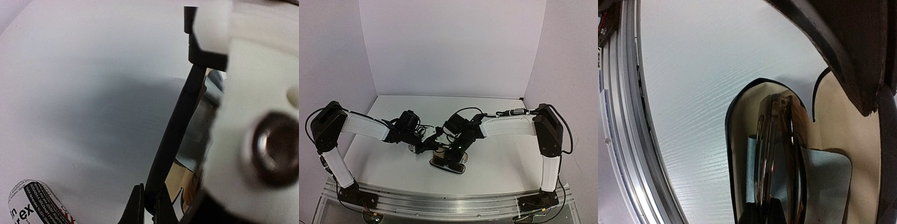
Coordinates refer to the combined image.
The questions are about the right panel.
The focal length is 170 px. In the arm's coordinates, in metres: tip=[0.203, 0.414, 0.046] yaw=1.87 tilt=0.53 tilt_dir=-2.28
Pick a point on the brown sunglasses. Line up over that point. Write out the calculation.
Brown sunglasses: pixel (771, 152)
Where the gripper would land: (755, 210)
Error right in the picture: about 0.007 m
Error up in the picture: about 0.033 m
Picture right, in the arm's axes = (cos(yaw), sin(yaw)) = (cos(1.87), sin(1.87)) = (-0.295, 0.956)
Picture up, in the arm's axes = (-sin(yaw), cos(yaw)) = (-0.956, -0.295)
Move = error right * picture right + error up * picture up = 0.007 * (-0.295, 0.956) + 0.033 * (-0.956, -0.295) = (-0.034, -0.003) m
New position = tip + move = (0.203, 0.414) + (-0.034, -0.003) = (0.169, 0.411) m
Distance to move = sqrt((-0.034)^2 + (-0.003)^2) = 0.034 m
Lined up before the move (within 0.02 m)? 0.034 >= 0.02, so no
